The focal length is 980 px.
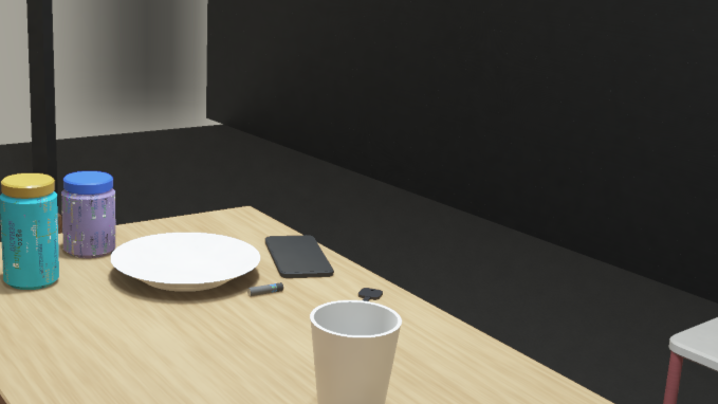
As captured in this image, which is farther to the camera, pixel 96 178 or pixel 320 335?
pixel 96 178

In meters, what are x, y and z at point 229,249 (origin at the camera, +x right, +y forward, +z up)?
(-0.168, 1.276, -0.061)

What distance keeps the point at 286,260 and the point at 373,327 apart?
379mm

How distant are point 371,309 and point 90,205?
48.9 centimetres

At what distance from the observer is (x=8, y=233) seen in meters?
1.126

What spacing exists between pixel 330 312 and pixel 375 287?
322 millimetres

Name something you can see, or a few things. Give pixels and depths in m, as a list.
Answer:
- jar (88, 215): 1.237 m
- plate (185, 260): 1.260 m
- battery (265, 289): 1.173 m

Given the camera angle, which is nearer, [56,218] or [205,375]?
[205,375]

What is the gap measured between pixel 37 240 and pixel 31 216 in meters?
0.031

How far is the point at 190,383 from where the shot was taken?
0.952m

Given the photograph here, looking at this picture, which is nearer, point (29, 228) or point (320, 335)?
point (320, 335)

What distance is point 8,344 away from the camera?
1010mm

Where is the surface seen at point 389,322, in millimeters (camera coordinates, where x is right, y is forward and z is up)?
(28, 894, -109)

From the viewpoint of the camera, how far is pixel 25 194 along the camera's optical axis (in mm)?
1112

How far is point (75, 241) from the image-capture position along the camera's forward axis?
124.7cm

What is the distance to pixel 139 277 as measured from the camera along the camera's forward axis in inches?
44.87

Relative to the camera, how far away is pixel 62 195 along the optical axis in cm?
124.3

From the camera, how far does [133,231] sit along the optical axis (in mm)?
1372
